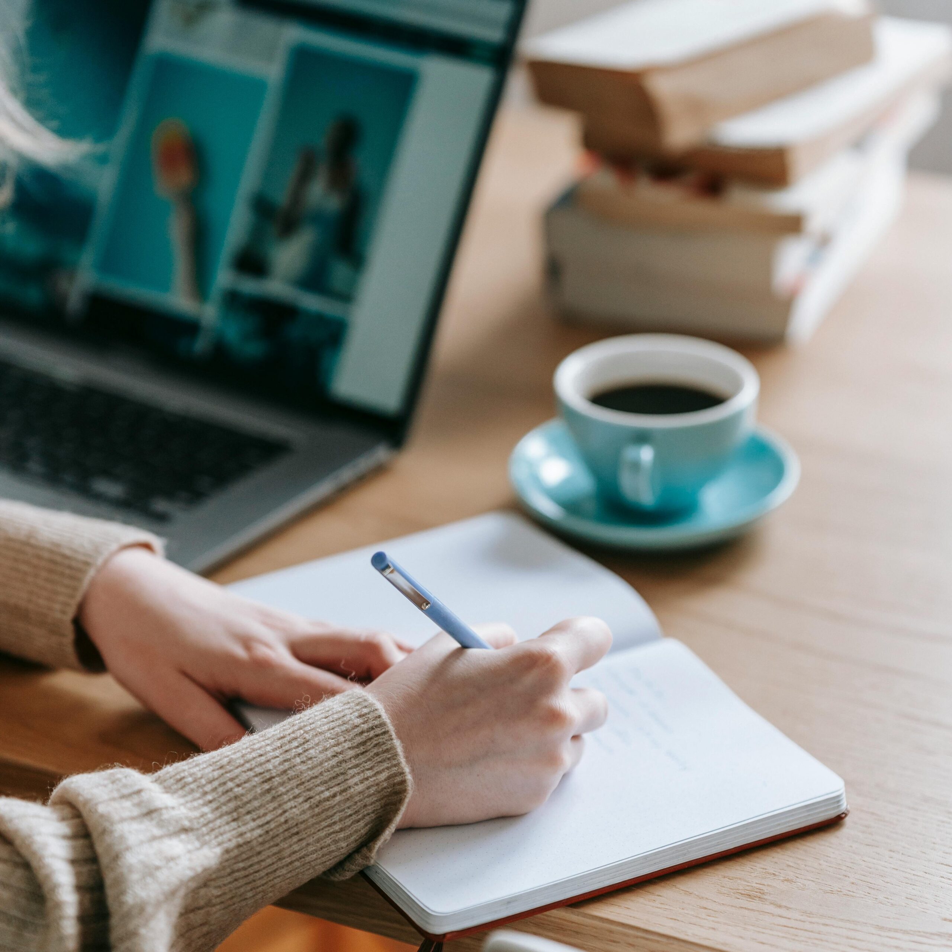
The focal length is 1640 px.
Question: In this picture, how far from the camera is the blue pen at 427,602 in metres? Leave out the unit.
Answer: 0.645

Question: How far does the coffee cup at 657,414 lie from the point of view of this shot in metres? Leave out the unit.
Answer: 0.846

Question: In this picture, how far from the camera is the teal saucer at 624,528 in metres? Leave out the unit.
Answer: 0.818

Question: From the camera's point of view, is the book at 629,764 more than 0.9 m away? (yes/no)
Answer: no

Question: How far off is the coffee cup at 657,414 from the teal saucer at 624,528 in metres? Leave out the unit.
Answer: 0.068

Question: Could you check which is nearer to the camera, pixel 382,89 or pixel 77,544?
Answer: pixel 77,544

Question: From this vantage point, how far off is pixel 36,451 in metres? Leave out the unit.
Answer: 0.883

